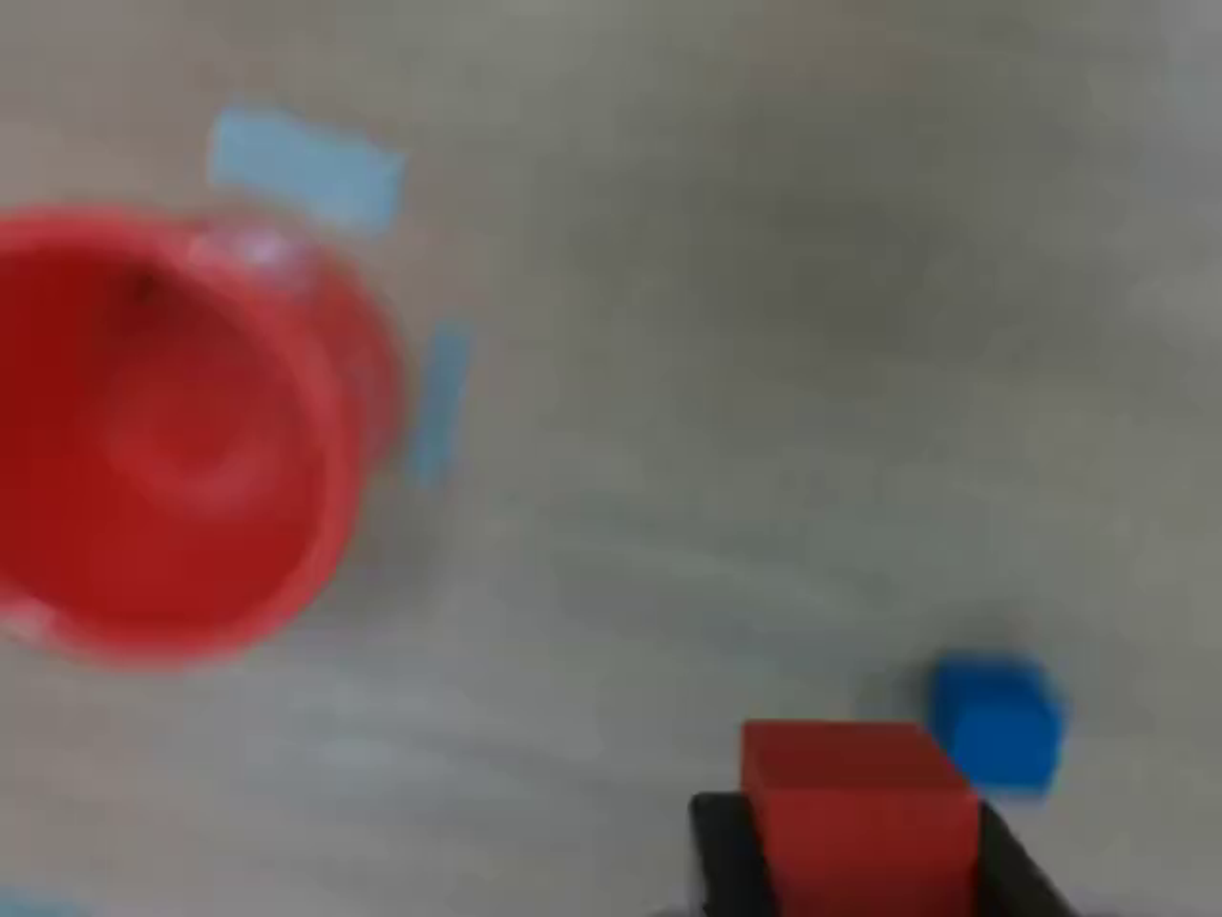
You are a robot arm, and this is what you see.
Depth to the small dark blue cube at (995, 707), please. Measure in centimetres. 28.3 cm
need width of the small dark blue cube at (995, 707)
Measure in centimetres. 3.3 cm
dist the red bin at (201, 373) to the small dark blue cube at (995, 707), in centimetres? 21.0 cm
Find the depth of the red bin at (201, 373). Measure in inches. 11.4 in
